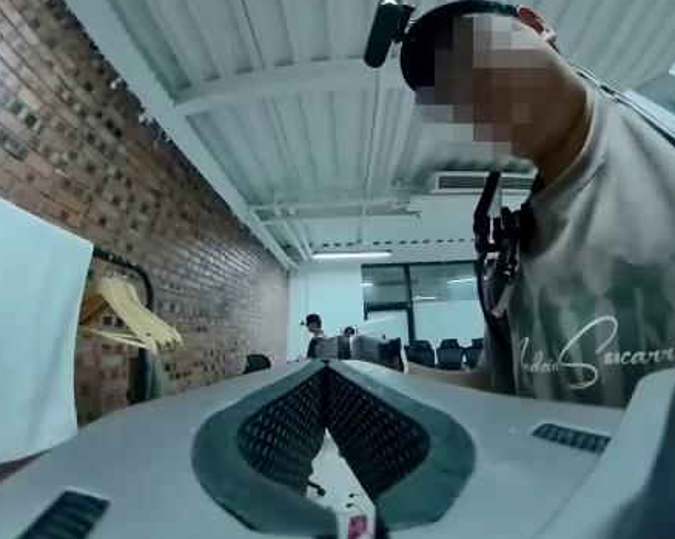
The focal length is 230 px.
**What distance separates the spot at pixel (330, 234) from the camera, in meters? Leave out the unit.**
3.72

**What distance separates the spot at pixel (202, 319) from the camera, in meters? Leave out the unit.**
1.55

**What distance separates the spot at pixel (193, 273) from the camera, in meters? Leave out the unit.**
1.45

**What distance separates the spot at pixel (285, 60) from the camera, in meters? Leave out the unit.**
1.11

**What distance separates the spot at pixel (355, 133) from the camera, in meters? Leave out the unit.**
1.75

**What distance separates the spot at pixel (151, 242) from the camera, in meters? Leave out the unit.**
1.05

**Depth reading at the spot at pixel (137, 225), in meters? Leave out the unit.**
0.94

